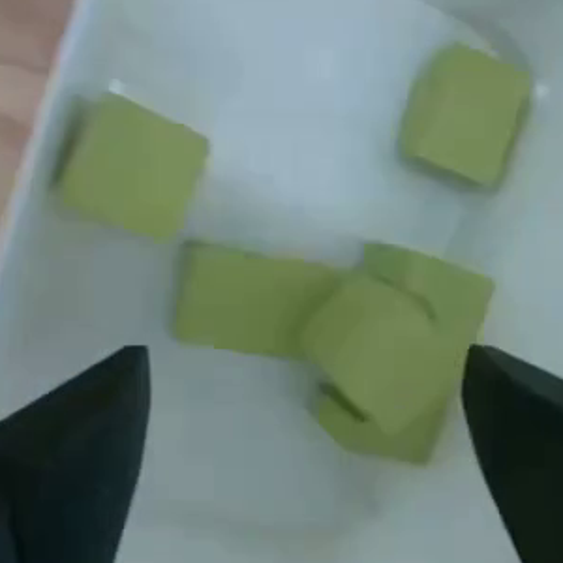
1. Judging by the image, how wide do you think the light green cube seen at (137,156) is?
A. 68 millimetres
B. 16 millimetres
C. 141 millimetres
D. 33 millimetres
D. 33 millimetres
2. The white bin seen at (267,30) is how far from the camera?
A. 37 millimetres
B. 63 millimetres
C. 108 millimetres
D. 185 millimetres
D. 185 millimetres
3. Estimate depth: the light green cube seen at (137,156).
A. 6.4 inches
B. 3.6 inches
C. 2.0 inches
A. 6.4 inches
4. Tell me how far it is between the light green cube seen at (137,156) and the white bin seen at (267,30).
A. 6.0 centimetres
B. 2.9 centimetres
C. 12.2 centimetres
A. 6.0 centimetres
